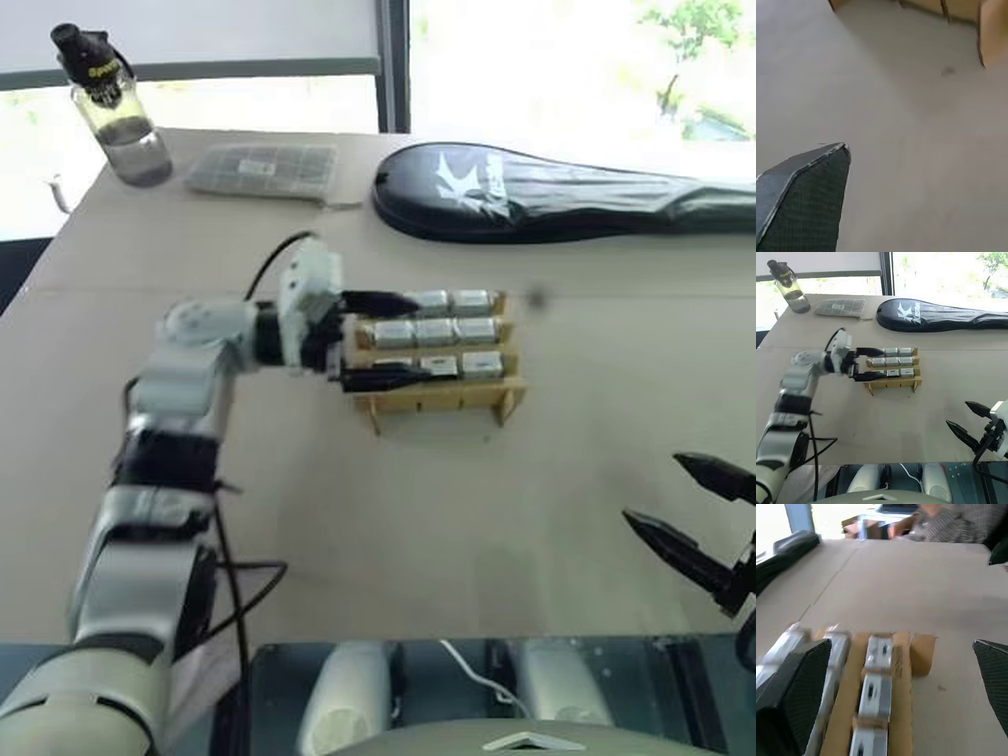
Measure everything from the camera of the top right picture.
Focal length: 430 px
Prompt: What depth does the camera see the point at column 808, row 169 at?
A. 8.3 centimeters
B. 5.4 centimeters
C. 12.7 centimeters
Response: A

Prompt: Roughly how far is the point at column 794, row 56 from the point at column 808, row 169 in the actual scene?
A. 39.2 centimeters
B. 24.5 centimeters
Response: B

Prompt: The point at column 951, row 82 is how far from the camera?
A. 12.7 centimeters
B. 25.6 centimeters
C. 6.3 centimeters
Response: B

Prompt: Depth of the point at column 912, row 7 from the viewer?
A. 66.6 centimeters
B. 32.2 centimeters
Response: B

Prompt: Tell me if the point at column 794, row 56 is nearer to the camera than 20 centimeters.
A. Yes
B. No
Response: B

